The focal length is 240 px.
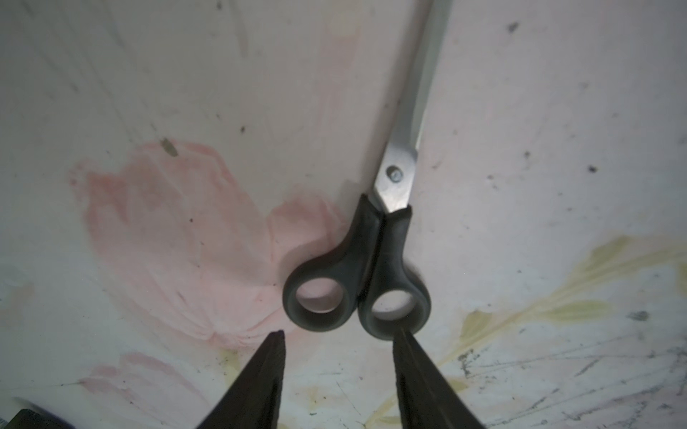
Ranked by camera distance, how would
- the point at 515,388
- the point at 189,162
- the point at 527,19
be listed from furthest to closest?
the point at 515,388 → the point at 189,162 → the point at 527,19

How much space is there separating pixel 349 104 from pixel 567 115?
6.5cm

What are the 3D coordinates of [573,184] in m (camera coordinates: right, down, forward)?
(0.080, -0.008, 0.082)

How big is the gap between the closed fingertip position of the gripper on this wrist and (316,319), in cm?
1.9

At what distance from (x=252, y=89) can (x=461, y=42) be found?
60 millimetres

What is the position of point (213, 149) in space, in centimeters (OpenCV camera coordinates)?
(-4.3, -1.9, 8.2)

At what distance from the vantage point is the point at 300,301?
0.372 ft

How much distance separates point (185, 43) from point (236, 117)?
0.071 feet

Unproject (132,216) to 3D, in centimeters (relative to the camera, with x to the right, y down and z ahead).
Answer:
(-8.3, 0.3, 9.7)

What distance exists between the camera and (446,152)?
0.079m

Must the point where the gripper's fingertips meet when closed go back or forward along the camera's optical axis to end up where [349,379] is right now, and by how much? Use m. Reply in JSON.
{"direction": "forward", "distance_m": 0.049}

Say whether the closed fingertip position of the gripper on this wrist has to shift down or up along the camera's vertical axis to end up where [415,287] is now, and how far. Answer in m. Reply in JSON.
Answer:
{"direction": "up", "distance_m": 0.020}

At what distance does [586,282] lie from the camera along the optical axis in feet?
0.333

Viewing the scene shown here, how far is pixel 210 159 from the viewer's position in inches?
3.30

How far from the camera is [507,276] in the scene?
0.334ft

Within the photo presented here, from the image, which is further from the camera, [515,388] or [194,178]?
[515,388]

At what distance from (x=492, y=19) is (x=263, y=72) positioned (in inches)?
2.48

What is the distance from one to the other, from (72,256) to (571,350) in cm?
24.2

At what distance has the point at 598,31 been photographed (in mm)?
63

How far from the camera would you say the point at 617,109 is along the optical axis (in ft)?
0.233

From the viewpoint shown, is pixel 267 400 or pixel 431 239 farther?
pixel 431 239

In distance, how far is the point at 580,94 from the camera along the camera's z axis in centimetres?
7.0

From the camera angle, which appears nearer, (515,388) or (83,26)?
(83,26)

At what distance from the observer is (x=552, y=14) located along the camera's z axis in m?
0.062

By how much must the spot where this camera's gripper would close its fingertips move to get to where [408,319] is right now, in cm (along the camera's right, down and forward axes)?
(3.2, -0.1, 1.8)

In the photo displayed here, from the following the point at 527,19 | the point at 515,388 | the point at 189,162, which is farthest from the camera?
the point at 515,388

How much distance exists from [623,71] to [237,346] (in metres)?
0.185
